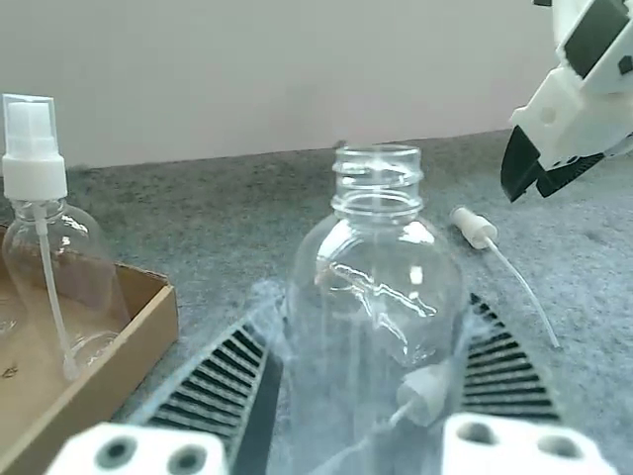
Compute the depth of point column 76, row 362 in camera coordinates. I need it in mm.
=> 240 mm.
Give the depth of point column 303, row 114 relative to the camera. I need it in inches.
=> 17.9 in.
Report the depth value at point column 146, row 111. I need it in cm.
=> 40.4 cm.
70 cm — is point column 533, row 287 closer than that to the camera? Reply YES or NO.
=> YES.
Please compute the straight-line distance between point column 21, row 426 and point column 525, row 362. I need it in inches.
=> 9.2 in.
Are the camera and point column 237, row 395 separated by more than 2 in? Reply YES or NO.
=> YES.
